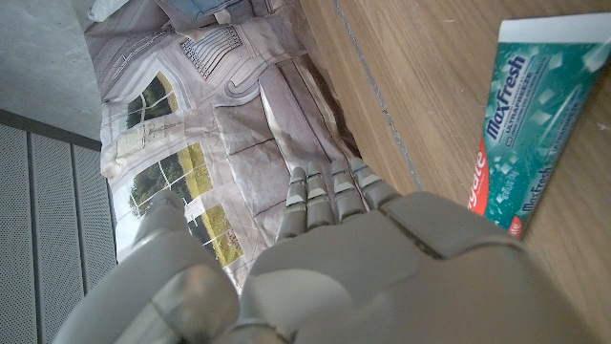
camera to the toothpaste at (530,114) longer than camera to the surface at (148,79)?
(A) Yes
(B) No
(B)
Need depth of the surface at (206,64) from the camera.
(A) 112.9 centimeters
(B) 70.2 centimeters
(B)
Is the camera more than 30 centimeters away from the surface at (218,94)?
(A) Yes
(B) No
(A)
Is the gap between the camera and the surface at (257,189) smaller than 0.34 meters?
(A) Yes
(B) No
(B)
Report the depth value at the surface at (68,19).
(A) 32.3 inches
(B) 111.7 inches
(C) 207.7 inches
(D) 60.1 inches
(A)
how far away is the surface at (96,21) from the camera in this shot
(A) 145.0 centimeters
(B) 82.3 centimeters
(B)
